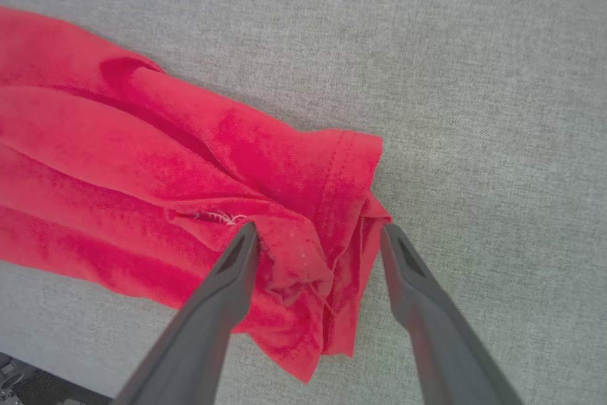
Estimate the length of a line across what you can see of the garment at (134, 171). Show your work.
Physical span ≈ 11.2 cm
Endpoints: (94, 281), (169, 76)
Span in pixels = √((169 - 94)² + (281 - 76)²) = 218 px
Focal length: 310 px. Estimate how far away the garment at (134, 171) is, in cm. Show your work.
Distance from the camera = focal length × physical span / span in pixels = 310 × 11.2 / 218 = 15.9 cm
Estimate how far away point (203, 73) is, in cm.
16.0
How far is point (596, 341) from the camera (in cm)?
13.4
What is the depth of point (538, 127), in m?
0.14
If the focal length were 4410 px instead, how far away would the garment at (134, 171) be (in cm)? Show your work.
Distance from the camera = focal length × physical span / span in pixels = 4410 × 11.2 / 218 = 226.6 cm
